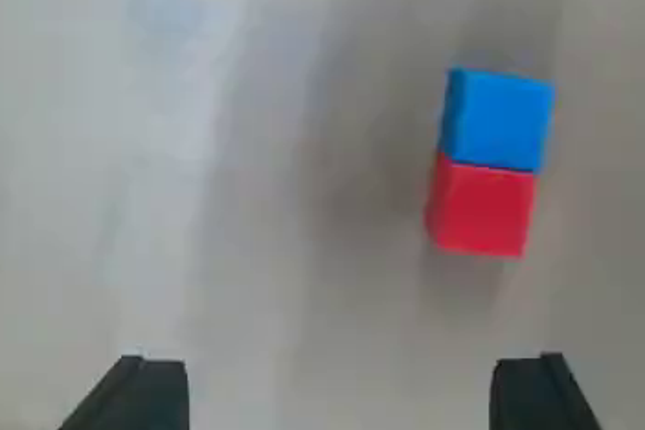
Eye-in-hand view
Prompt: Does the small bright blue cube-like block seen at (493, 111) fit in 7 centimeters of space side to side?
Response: Yes

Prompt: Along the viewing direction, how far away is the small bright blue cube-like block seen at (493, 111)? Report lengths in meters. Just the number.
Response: 0.269

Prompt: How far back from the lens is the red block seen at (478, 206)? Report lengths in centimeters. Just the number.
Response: 27.2

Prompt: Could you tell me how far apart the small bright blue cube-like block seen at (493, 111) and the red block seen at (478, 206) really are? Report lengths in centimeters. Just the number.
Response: 3.7

